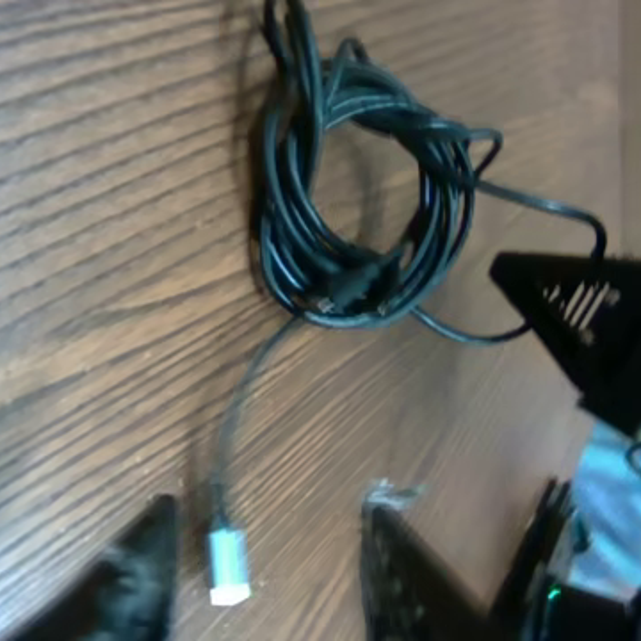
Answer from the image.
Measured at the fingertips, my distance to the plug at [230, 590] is 0.13 metres.
